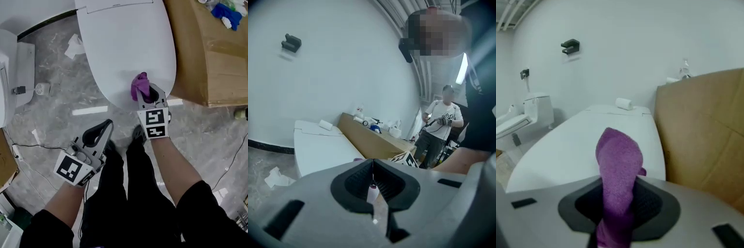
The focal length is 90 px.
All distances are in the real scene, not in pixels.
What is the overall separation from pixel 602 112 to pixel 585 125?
0.538ft

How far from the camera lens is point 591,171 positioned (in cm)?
15.1

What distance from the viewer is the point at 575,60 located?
734mm

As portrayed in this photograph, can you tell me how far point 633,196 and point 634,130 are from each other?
0.232m

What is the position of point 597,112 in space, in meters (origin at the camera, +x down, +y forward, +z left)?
(-0.063, 0.471, 0.122)

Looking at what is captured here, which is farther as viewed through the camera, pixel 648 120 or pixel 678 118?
pixel 648 120

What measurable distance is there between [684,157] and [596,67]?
2.880 feet

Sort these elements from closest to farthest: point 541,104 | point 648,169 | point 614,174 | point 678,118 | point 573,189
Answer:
point 573,189
point 614,174
point 648,169
point 678,118
point 541,104

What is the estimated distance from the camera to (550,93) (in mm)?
963

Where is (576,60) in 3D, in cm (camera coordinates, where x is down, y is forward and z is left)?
(-63.9, 73.4, 42.6)

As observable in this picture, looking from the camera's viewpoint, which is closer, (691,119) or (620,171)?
(620,171)

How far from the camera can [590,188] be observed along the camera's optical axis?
2.49 inches

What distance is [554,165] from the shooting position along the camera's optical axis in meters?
0.154

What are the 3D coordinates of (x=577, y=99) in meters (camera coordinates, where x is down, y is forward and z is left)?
(-0.273, 0.885, 0.452)

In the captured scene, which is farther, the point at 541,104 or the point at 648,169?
the point at 541,104

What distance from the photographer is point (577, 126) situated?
0.321 metres

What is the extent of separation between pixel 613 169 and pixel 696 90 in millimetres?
173

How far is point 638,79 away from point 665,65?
9.45 inches

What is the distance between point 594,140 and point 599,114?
228 mm

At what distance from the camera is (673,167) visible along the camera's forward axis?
15.2 centimetres

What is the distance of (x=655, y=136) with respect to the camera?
26.8 centimetres

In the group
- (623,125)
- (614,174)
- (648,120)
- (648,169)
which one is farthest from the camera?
(648,120)

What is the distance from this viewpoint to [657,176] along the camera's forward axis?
141 mm
